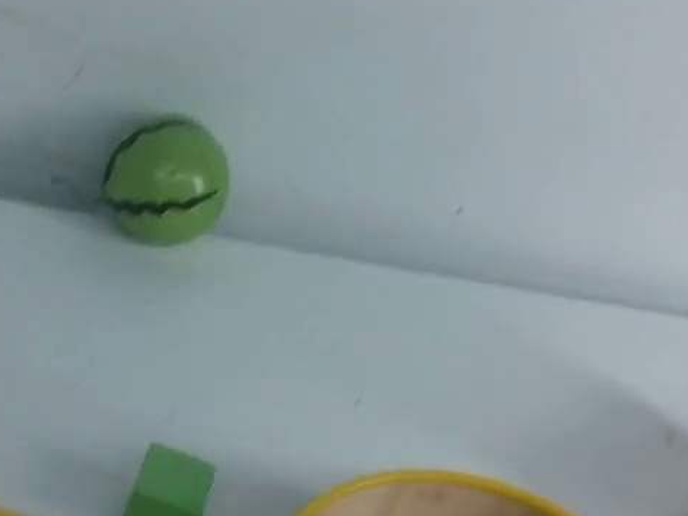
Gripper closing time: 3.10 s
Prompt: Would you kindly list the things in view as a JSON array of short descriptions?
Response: ["green ball-like object with dark jagged stripes", "green block", "round object with a yellow rim, partly in view"]

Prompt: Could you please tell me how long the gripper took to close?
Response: The gripper took 3.10 s to close.

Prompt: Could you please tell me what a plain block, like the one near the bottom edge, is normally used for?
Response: Stacking and building in play

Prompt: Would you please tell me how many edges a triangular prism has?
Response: A triangular prism has nine edges.

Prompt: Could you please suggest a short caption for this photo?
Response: Toy-like objects on a pale surface

Prompt: Depth-wise, how much farther is the spot at pixel 322,308 than the point located at 449,500?
Response: 19.5 cm

